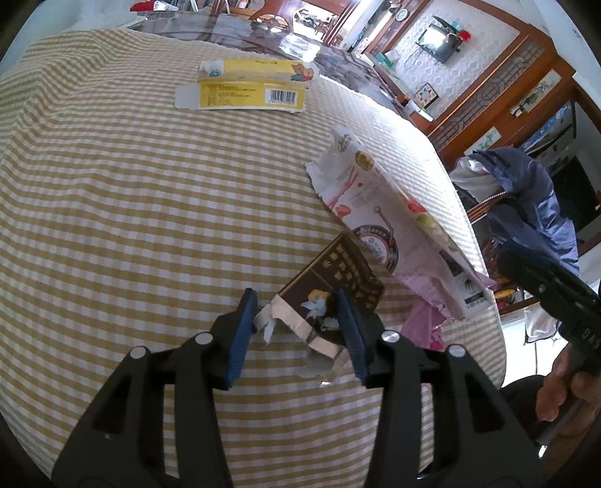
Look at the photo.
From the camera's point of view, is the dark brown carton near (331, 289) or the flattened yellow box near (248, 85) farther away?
the flattened yellow box
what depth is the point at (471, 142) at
approx. 1.778 m
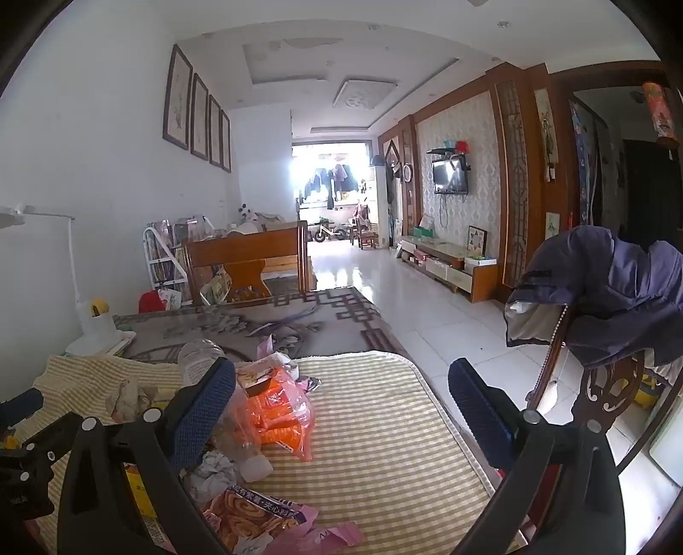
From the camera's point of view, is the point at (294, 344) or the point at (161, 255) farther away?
the point at (161, 255)
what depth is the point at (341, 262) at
approx. 4.173 m
